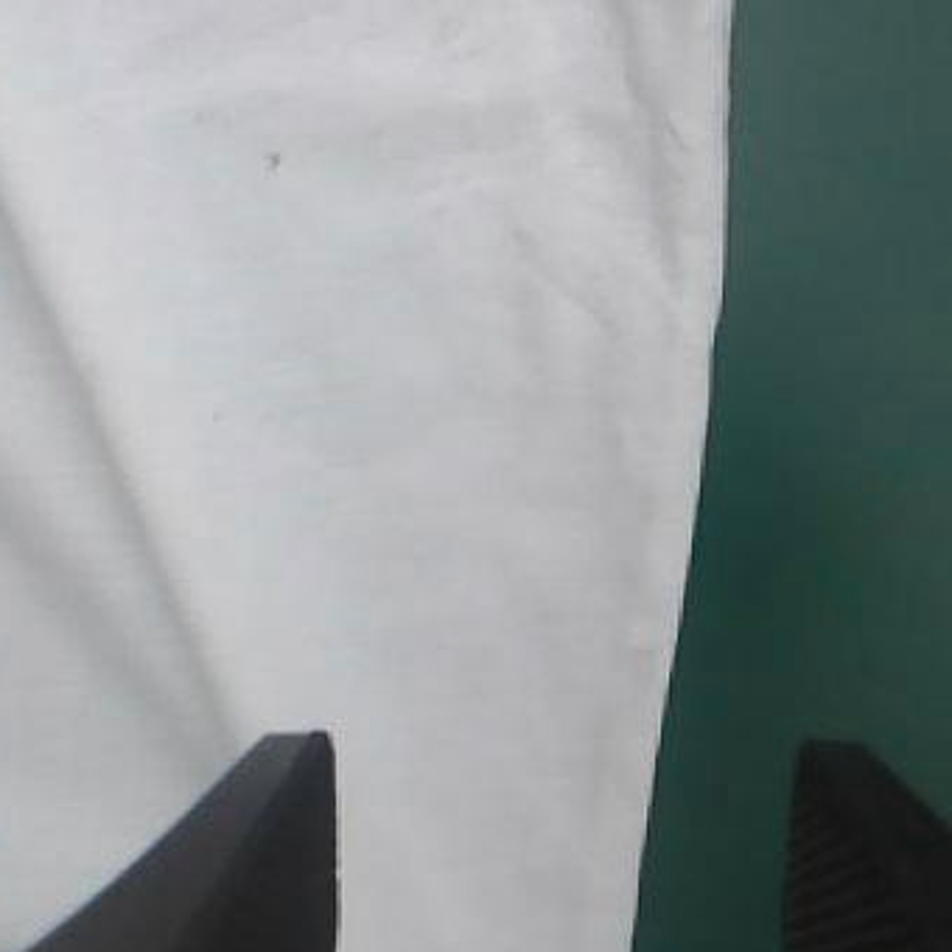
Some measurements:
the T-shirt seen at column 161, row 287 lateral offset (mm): 75 left
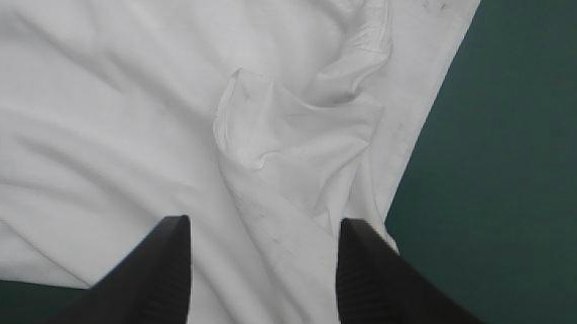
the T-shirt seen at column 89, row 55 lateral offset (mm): 113 left
